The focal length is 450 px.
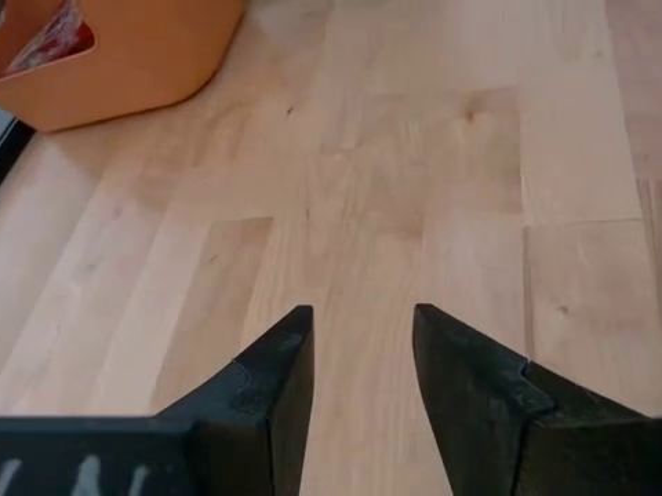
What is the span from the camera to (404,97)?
29.0cm

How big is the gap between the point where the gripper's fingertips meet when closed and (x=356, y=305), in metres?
0.112

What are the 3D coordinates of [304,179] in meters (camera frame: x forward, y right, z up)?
(0.283, -0.017, 0.043)

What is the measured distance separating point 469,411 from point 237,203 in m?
0.243

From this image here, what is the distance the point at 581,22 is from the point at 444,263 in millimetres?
178

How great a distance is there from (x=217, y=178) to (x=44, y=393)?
177mm

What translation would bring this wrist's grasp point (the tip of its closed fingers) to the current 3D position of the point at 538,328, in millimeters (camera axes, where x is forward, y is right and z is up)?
(74, 76, -13)

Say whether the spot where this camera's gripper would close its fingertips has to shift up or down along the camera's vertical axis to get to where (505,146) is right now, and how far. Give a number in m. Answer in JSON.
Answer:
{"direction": "up", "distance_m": 0.074}

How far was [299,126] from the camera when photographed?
313 mm

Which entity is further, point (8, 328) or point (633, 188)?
point (8, 328)

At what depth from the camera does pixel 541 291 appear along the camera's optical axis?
0.626ft

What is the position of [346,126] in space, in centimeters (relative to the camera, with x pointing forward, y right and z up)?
(29.5, 1.0, 8.0)

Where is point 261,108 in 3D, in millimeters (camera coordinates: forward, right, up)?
(343, -54, 108)

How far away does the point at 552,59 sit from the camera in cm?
26.0

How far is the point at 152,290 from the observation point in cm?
28.3

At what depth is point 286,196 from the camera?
28.1 cm

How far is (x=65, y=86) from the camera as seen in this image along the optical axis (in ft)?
1.242

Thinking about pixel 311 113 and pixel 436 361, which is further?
pixel 311 113

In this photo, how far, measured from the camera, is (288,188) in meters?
0.285

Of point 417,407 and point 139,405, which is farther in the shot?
point 139,405

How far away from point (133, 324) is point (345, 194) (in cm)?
15.3

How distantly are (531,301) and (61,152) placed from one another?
0.445 m

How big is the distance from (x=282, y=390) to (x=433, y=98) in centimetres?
25.2

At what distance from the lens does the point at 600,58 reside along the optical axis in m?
0.247

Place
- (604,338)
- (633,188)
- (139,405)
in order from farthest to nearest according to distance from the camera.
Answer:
(139,405), (633,188), (604,338)

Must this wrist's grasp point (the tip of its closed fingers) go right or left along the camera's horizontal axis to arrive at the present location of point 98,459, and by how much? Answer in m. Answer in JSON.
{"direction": "left", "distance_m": 0.027}

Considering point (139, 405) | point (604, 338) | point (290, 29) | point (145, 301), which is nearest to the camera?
point (604, 338)
